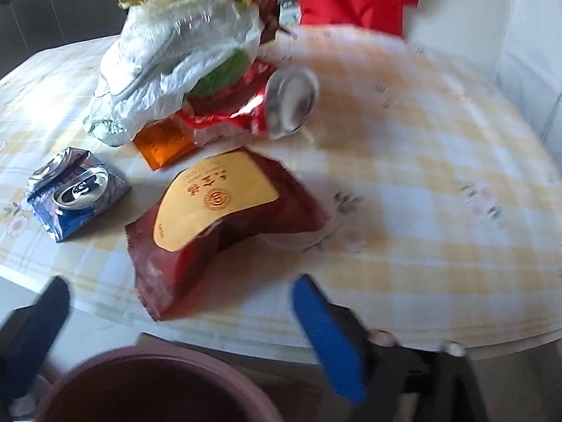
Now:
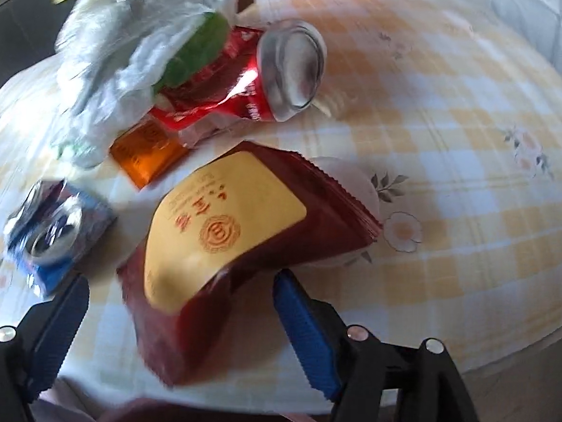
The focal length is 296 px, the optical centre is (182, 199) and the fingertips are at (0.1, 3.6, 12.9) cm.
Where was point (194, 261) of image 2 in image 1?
[198, 214]
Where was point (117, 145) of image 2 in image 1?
[140, 133]
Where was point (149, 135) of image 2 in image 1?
[167, 131]
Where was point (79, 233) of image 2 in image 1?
[104, 192]
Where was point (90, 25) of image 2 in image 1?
[145, 35]
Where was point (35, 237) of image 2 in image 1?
[62, 190]
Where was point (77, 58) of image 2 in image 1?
[130, 58]
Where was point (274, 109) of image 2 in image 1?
[270, 129]
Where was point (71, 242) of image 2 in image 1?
[96, 197]
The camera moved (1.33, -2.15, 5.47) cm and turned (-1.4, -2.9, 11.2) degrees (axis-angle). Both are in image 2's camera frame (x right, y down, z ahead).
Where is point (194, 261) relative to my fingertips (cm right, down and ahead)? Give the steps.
Match in image 1: (198, 214)
Lens distortion: small
With the camera's turn undone = (198, 214) rotated by (1.4, 2.9, -11.2) degrees = (215, 202)
Shift in y = 202 − 261 = -59 px
Pixels from centre = 202 − 199 = 3 px
Depth = (focal length × move down − pixels from centre × move ahead) / shift = (296 × (-2.15) − 3 × 5.47) / (-59) = (-636.4 − 16.41) / (-59) = -652.81 / (-59) = 11.1 cm
Right of the camera = (x − centre x) × depth / focal length = (194 − 182) × 11.1 / 296 = 0.4 cm
Down from the camera = (y − centre y) × depth / focal length = (261 − 199) × 11.1 / 296 = 2.3 cm
Offset = (right, down, depth) − fingertips = (0.4, 2.3, 11.1) − (0.1, 3.6, 12.9) = (0.3, -1.3, -1.8) cm
Between the fingers? maybe
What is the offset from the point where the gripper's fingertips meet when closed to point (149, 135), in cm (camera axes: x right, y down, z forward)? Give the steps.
Match in image 1: (167, 131)
Lens distortion: small
With the camera's turn undone = (167, 131) rotated by (1.4, 2.9, -11.2) degrees = (168, 126)
Shift in x = 168 − 149 = 19 px
Pixels from centre = 168 − 182 = -14 px
Depth = (focal length × move right − pixels from centre × move ahead) / shift = (296 × 1.33 − (-14) × 5.47) / 19 = (393.68 − (-76.58)) / 19 = 470.26 / 19 = 24.8 cm
Right of the camera = (x − centre x) × depth / focal length = (149 − 182) × 24.8 / 296 = -2.8 cm
Down from the camera = (y − centre y) × depth / focal length = (135 − 199) × 24.8 / 296 = -5.4 cm
Offset = (right, down, depth) − fingertips = (-2.8, -5.4, 24.8) − (0.1, 3.6, 12.9) = (-2.9, -9.0, 11.9) cm
Between the fingers? no
